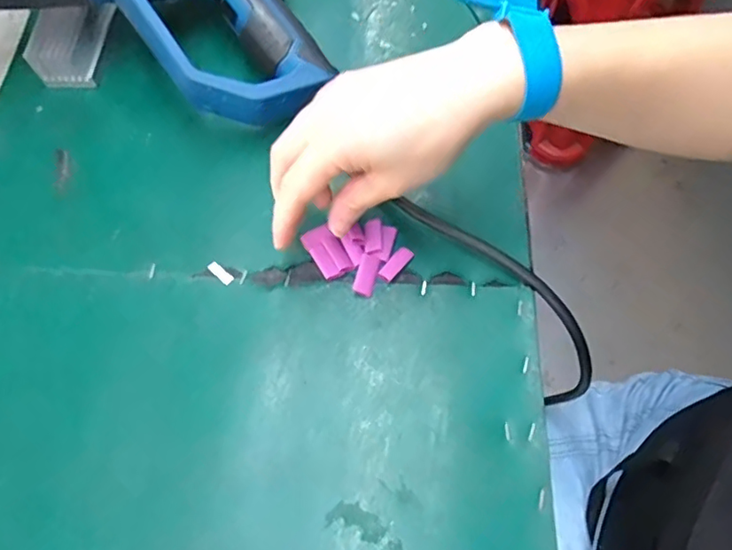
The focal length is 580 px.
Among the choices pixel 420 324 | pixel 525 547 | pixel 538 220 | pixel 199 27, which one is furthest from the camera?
pixel 538 220

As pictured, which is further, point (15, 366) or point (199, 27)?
point (199, 27)

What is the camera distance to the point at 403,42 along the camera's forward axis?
45.3 cm

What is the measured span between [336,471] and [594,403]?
0.285m

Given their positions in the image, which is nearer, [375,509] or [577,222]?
[375,509]

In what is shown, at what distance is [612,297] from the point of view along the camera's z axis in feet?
3.802

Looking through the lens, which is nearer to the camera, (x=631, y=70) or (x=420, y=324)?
(x=631, y=70)

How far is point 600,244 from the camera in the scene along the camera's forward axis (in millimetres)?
1163

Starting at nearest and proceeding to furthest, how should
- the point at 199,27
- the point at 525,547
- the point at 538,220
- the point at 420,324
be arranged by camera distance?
the point at 525,547, the point at 420,324, the point at 199,27, the point at 538,220

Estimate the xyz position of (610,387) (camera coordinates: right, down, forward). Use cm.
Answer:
(21.9, 10.1, 52.0)

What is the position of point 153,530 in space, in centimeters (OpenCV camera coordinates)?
(-11.5, 13.9, 31.4)

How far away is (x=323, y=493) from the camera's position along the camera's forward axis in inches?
12.35

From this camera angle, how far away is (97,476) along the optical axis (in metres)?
0.327

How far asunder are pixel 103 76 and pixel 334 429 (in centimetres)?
32.3

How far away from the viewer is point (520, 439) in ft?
1.057

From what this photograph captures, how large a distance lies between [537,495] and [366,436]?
0.318ft

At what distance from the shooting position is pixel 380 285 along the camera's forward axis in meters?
0.366

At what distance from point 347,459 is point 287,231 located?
13.3 cm

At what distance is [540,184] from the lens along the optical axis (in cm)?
114.2

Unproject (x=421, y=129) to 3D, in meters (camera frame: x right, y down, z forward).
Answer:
(0.028, -0.074, 0.293)

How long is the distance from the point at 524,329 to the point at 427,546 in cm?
13.4

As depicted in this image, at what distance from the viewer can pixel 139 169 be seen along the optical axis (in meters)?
0.414

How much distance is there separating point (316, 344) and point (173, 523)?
4.93 inches
